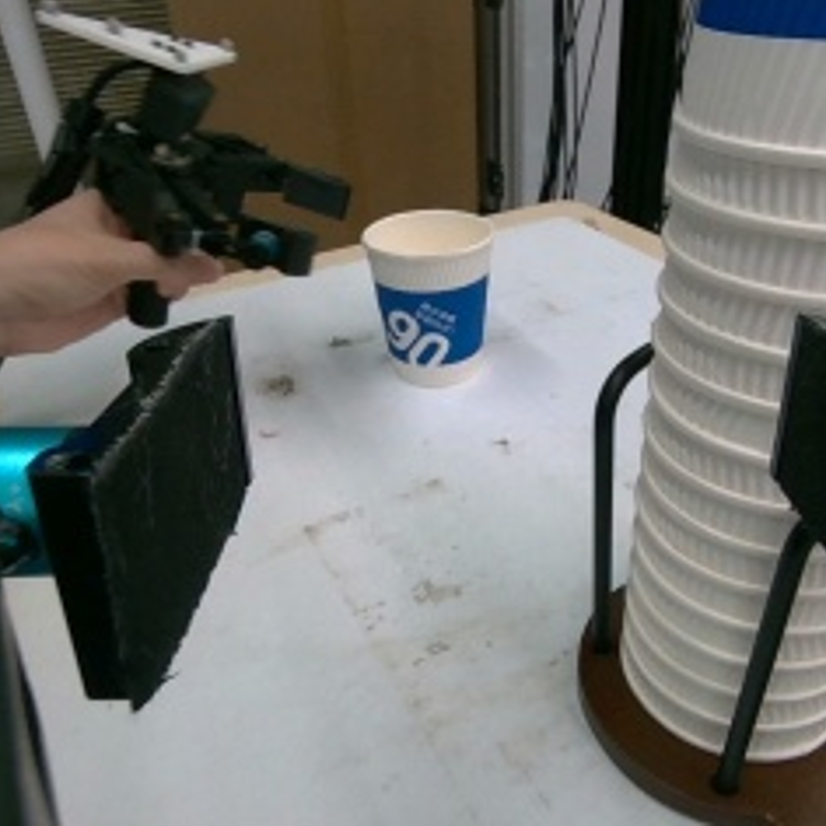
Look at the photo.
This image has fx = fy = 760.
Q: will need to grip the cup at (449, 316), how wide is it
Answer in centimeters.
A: About 6.2 cm
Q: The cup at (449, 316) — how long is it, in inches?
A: About 4.4 in
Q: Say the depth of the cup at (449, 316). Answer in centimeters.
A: About 44.9 cm
